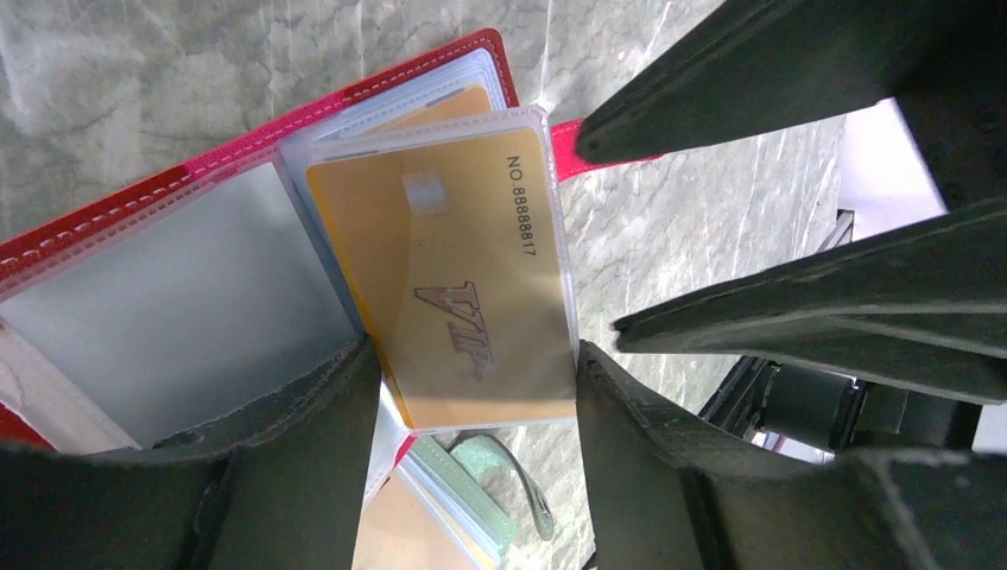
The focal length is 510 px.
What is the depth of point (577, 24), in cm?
19.4
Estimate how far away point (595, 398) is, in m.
0.111
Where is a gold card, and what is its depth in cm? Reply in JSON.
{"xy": [435, 210], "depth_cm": 11.9}
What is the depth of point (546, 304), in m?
0.129
